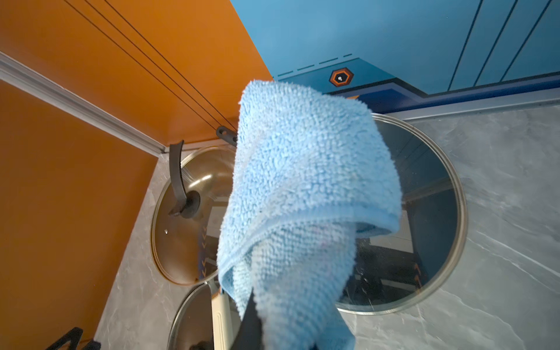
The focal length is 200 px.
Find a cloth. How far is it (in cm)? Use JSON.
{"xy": [316, 193], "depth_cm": 6.9}
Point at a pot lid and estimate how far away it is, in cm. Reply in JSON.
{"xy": [183, 238], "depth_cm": 50.9}
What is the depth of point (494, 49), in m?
0.311
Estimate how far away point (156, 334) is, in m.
0.502
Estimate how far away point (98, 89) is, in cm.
55.3
